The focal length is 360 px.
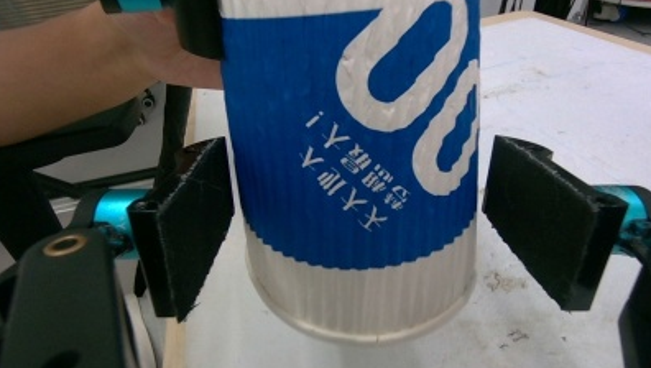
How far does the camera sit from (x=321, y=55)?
7.3cm

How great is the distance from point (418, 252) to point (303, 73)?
0.172 feet

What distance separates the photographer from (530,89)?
360 mm

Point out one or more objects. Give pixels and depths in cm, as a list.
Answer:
- cup (352, 147): 8.0 cm

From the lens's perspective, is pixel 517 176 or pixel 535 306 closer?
pixel 517 176

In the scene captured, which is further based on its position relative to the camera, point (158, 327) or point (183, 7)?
point (158, 327)

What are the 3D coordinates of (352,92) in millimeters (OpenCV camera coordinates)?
(6, -20, 76)

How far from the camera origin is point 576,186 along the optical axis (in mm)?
76

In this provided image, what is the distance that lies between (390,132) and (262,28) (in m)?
0.035

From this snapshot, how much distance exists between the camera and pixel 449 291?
0.329ft

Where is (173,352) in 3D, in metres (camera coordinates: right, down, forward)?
(-0.080, 0.089, 0.190)

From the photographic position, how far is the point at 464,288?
0.106 m

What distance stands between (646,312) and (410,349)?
0.417 feet

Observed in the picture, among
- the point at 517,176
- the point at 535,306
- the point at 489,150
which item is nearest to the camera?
the point at 517,176

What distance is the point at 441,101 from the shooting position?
3.18 inches

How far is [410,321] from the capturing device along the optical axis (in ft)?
0.319

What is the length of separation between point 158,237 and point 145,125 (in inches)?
82.06

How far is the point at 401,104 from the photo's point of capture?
0.257 feet
